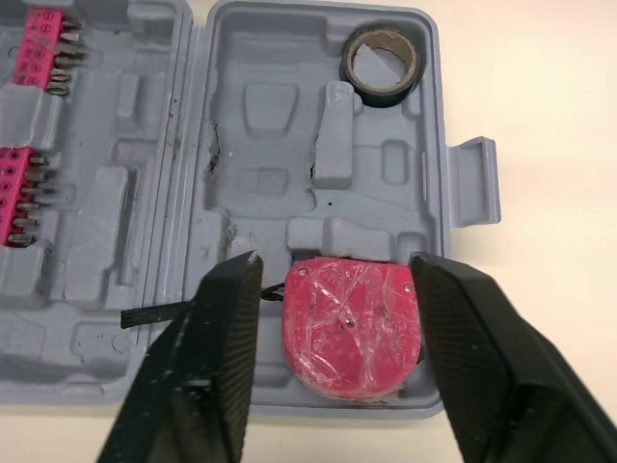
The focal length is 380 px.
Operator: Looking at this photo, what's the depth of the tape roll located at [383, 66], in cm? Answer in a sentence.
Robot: I'd estimate 19.7 centimetres.
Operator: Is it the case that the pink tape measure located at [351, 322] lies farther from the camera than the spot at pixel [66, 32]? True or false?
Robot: False
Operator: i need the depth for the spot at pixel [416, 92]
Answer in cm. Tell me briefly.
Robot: Looks like 19.4 centimetres.
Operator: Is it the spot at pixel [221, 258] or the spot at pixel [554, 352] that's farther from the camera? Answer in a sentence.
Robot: My answer is the spot at pixel [221, 258].
